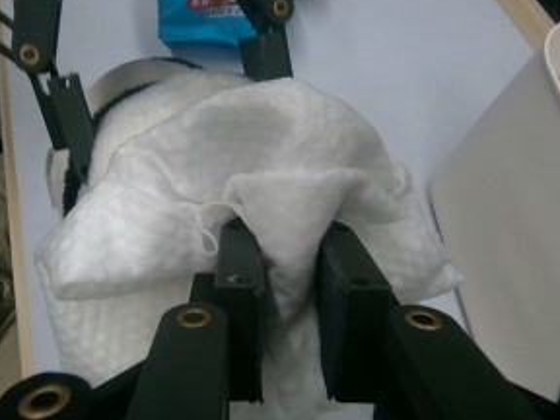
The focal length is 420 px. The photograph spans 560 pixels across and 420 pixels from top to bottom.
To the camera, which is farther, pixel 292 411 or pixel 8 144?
pixel 8 144

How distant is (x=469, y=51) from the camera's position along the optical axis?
17.53 inches

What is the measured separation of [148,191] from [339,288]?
0.05m

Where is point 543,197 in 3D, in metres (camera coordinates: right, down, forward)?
(0.136, -0.006, 0.232)

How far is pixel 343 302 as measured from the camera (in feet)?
0.24

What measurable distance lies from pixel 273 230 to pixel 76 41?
0.38 metres

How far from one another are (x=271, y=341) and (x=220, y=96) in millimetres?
56

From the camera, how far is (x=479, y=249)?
0.29m

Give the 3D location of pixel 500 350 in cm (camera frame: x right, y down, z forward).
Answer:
(13.8, 8.9, 27.6)

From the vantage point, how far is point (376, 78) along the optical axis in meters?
0.41

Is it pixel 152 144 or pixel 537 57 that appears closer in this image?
pixel 152 144

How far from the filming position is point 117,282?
90 mm

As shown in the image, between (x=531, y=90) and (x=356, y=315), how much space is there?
0.22m

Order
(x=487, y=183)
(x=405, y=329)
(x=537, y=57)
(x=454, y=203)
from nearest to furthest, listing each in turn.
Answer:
(x=405, y=329)
(x=537, y=57)
(x=487, y=183)
(x=454, y=203)

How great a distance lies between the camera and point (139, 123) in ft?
0.41

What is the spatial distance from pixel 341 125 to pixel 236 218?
0.03m

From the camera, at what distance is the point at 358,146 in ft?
0.32

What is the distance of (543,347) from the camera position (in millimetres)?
240

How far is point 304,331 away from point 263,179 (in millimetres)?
36

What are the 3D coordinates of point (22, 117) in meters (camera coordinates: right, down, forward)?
(-0.214, -0.077, 0.332)

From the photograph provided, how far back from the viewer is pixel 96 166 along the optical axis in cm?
12.7

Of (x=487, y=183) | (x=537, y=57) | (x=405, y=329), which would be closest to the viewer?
(x=405, y=329)

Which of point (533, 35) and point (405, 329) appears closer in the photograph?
point (405, 329)
